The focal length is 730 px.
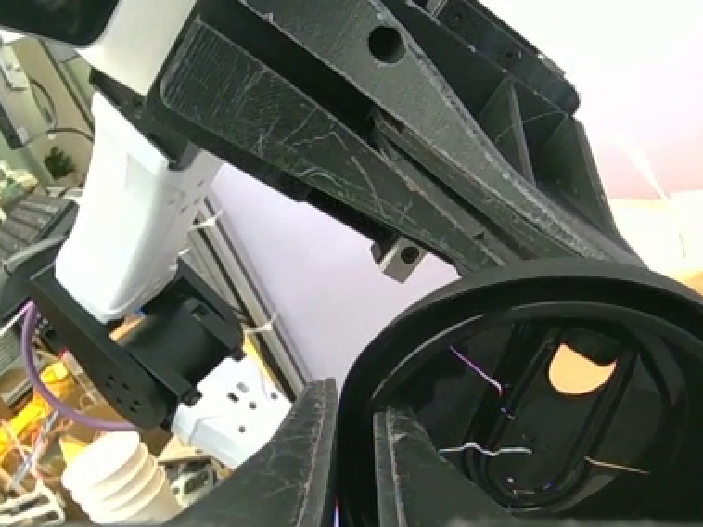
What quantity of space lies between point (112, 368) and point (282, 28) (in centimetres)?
36.0

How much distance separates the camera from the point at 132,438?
784 mm

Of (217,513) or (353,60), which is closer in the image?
(217,513)

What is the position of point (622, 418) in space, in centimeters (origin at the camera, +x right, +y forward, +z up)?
(5.6, 14.6, -3.2)

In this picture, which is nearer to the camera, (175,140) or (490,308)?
(490,308)

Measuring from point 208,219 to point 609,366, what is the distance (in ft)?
2.18

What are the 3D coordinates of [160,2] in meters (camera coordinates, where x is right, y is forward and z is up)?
(-0.046, 0.180, 0.062)

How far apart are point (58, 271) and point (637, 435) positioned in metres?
0.41

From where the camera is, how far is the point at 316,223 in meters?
0.77

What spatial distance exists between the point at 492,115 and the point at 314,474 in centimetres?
12.6

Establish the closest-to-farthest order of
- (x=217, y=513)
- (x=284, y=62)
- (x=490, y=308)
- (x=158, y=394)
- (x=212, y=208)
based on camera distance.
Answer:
(x=217, y=513), (x=490, y=308), (x=284, y=62), (x=158, y=394), (x=212, y=208)

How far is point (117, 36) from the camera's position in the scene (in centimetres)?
18.4

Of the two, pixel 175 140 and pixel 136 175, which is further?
pixel 136 175

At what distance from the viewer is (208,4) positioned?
0.565ft

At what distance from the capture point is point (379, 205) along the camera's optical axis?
17.3 centimetres

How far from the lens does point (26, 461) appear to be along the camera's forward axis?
2.62 metres

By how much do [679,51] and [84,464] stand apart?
688 mm

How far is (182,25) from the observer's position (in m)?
0.18

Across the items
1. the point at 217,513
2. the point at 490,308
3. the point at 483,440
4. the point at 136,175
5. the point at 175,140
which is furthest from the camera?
the point at 136,175

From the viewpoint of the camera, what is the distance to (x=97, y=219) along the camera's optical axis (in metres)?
0.42

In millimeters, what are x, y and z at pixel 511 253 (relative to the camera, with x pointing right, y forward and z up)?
(35, 161, 2)

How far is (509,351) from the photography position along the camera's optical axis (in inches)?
5.66
